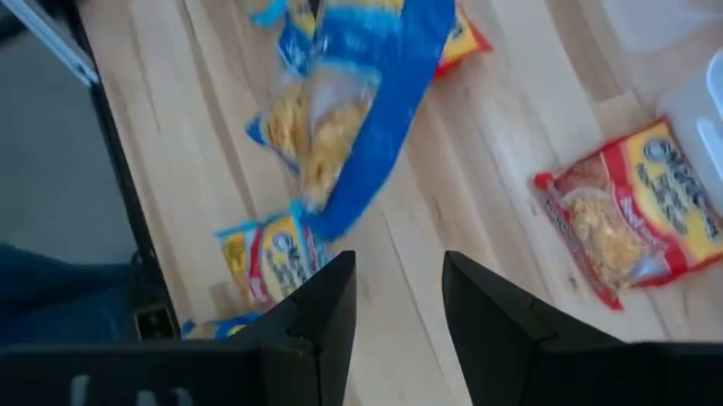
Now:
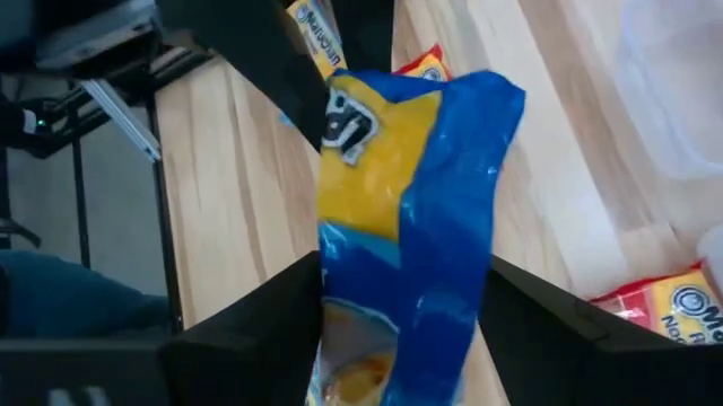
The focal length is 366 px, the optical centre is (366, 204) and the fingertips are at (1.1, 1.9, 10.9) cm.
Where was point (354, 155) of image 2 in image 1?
out of view
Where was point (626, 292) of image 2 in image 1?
[606, 149]
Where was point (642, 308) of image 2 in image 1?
[619, 161]
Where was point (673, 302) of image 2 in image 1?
[643, 152]
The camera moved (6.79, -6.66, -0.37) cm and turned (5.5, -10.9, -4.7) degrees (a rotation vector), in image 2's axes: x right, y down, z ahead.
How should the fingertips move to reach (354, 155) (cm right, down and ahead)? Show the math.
Same point in image 1: out of view, so can't triangulate
Estimated depth: about 9.2 cm
Right of the camera = (x - centre x) * depth / focal length = (354 - 366) * 9.2 / 366 = -0.3 cm
Down from the camera = (y - centre y) * depth / focal length = (155 - 204) * 9.2 / 366 = -1.2 cm
From the fingertips = (right, down, depth) - fingertips = (-0.3, -1.2, 9.2) - (1.1, 1.9, 10.9) = (-1.4, -3.1, -1.7) cm
Between the fingers? no
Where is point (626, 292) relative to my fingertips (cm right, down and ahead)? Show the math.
Same point in image 1: (606, 149)
Lens distortion: small
Without the rotation = (606, 149) rotated by (-5.5, 10.9, 4.7) degrees = (722, 205)
Shift in x = 722 - 626 = 96 px
Pixels from centre = 722 - 366 = 356 px
Depth = (focal length * move right - pixels from centre * move ahead) / shift = (366 * 6.79 - 356 * (-0.37)) / 96 = (2485.14 - (-131.72)) / 96 = 2616.86 / 96 = 27.3 cm
Right of the camera: about 19.7 cm
Down from the camera: about 6.7 cm
From the fingertips = (right, down, depth) - fingertips = (19.7, 6.7, 27.3) - (1.1, 1.9, 10.9) = (18.6, 4.8, 16.4) cm
Between the fingers? no
